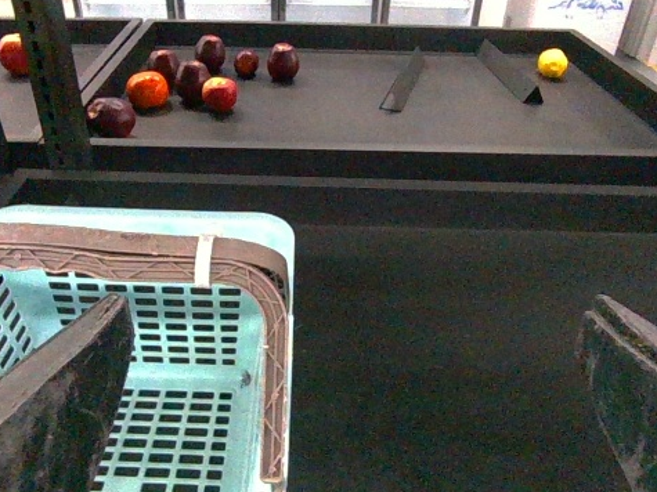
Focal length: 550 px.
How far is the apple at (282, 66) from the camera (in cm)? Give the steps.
Real size: about 8.9 cm
Edge pixels: (282, 43), (282, 82)
Apparent size = 82 - 43 = 39 px
Depth = focal length * real size / apparent size = 550 * 8.9 / 39 = 125.5 cm
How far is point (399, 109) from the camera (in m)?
1.20
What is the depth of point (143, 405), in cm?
53.4
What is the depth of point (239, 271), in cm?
28.9
